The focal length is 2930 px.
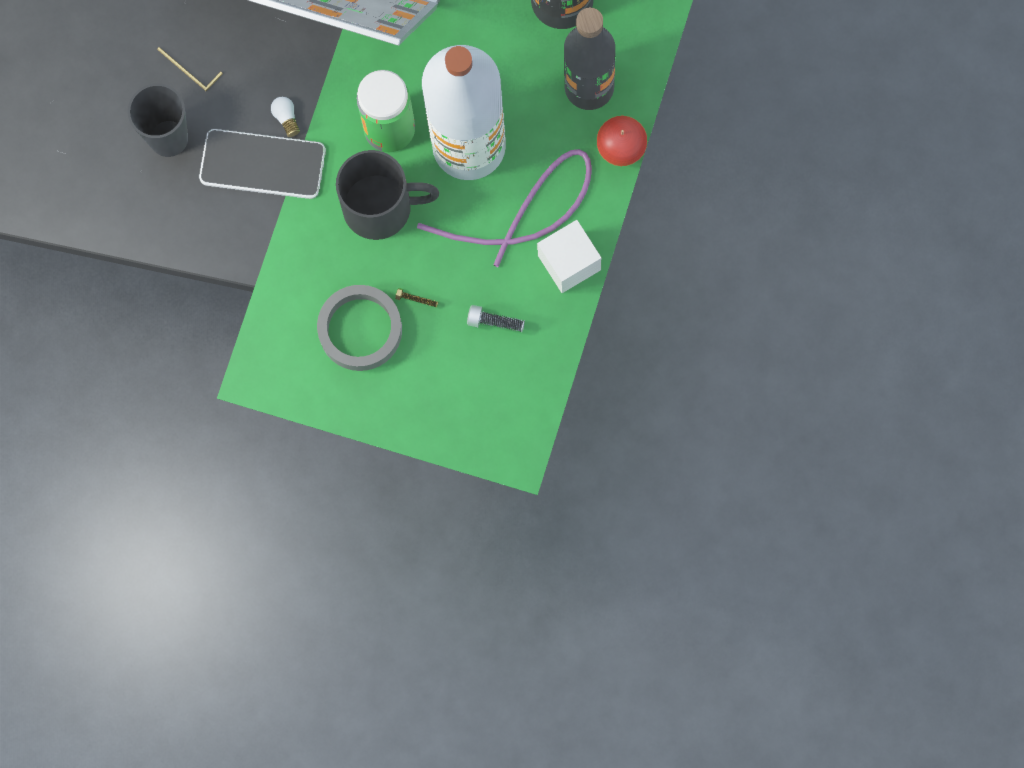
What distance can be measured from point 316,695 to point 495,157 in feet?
2.99

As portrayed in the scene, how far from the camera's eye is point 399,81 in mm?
3386

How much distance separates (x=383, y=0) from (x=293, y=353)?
17.11 inches

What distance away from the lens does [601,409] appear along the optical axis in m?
4.08

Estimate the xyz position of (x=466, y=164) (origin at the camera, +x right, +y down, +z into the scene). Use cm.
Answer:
(-5.3, -25.8, 343.7)

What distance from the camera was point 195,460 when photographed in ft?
13.37

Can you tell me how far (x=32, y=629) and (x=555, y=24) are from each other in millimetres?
1164

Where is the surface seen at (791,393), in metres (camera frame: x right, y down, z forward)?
(0.390, 0.013, 4.077)

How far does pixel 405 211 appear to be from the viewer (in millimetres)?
3452

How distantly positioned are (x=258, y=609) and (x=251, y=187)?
76.3 centimetres

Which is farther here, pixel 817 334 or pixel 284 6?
pixel 817 334

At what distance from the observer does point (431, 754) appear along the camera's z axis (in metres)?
3.98

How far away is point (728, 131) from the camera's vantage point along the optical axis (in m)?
4.17

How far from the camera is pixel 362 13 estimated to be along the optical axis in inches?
134.19

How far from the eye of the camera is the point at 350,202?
3.49 metres

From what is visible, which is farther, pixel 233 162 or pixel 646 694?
pixel 646 694

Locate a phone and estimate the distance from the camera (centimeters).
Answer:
[262, 163], 350.1 centimeters
